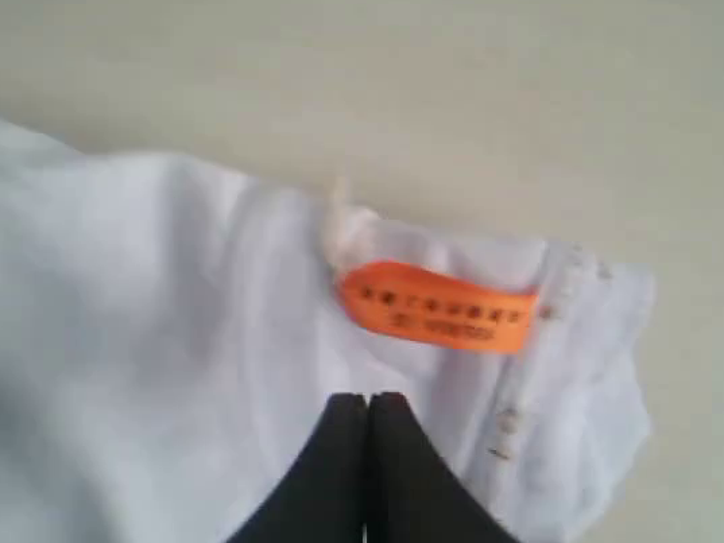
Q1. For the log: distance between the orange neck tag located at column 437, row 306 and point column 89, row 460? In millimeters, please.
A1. 104 mm.

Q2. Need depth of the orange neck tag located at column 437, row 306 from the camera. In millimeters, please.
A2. 180 mm.

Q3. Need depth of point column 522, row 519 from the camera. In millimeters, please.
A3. 194 mm.

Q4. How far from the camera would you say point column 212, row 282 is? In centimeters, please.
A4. 19.9 cm.

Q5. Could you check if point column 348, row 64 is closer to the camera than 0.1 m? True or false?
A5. False.

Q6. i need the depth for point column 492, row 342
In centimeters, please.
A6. 18.4 cm.

